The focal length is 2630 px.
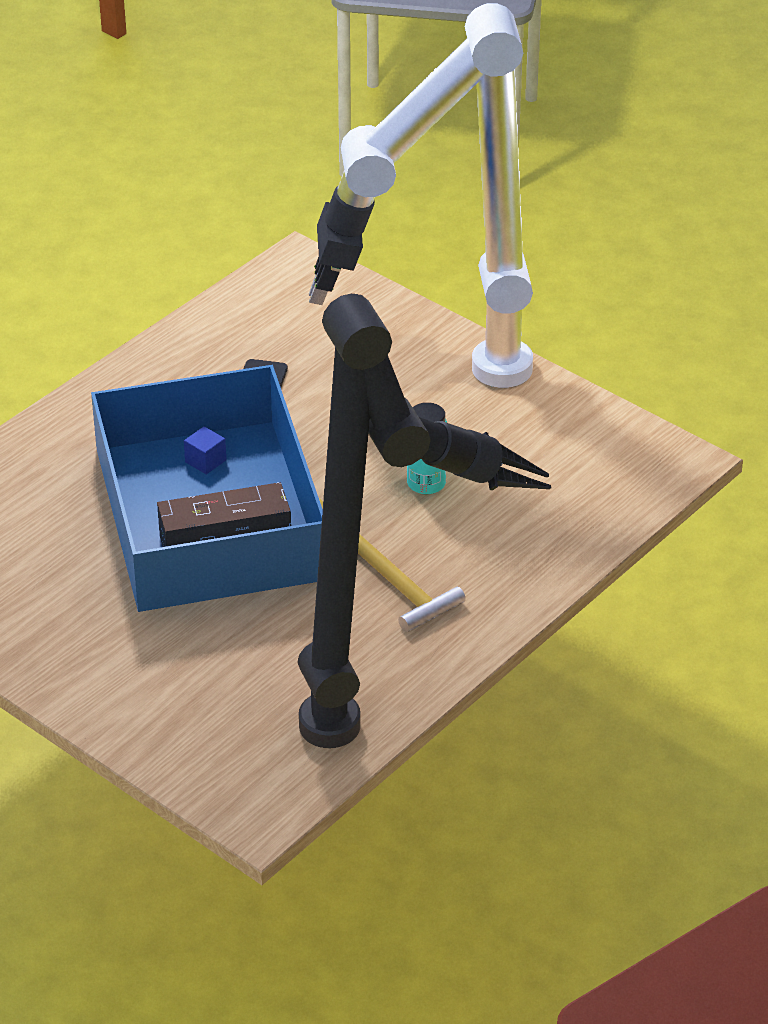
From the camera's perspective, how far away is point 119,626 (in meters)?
4.012

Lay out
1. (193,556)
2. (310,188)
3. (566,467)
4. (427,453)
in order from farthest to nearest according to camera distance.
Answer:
(310,188), (566,467), (193,556), (427,453)

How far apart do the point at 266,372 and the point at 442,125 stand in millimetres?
1981

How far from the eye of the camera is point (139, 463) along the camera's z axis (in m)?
4.294

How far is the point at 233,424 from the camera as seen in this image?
4.356 metres

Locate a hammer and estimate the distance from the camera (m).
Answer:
[409,589], 4.039 m

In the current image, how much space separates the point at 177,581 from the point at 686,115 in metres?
2.599

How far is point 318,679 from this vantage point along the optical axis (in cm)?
373.5

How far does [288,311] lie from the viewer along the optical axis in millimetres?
4606

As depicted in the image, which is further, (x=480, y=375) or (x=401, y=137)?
(x=480, y=375)

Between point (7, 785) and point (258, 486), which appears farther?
point (7, 785)

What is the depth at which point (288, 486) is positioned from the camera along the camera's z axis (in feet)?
13.946

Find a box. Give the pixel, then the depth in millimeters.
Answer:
(223, 514), 4090 millimeters

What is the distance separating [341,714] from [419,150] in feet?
8.271

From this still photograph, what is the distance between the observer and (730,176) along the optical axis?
5976 millimetres

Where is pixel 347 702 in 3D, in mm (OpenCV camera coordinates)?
(-53, 277, 3814)

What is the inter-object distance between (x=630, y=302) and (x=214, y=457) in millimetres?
1614

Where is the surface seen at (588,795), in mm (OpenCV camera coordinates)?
(355, 492, 4559)

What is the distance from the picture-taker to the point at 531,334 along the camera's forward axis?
5.537 meters
